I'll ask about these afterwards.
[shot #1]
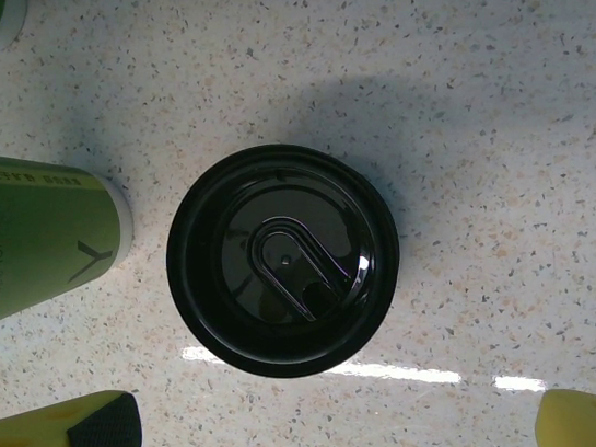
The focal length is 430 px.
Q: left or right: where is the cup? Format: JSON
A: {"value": "left"}
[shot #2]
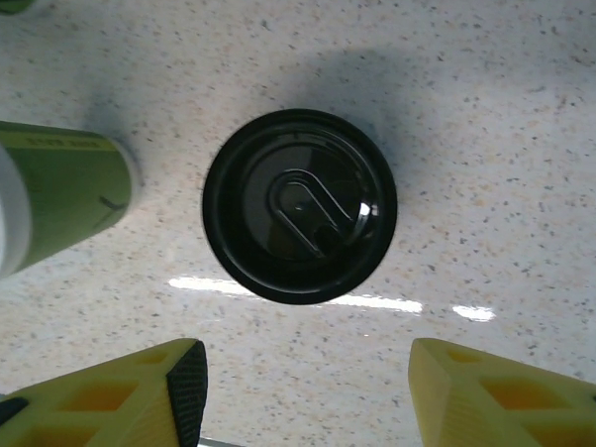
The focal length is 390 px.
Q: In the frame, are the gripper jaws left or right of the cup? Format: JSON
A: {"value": "right"}
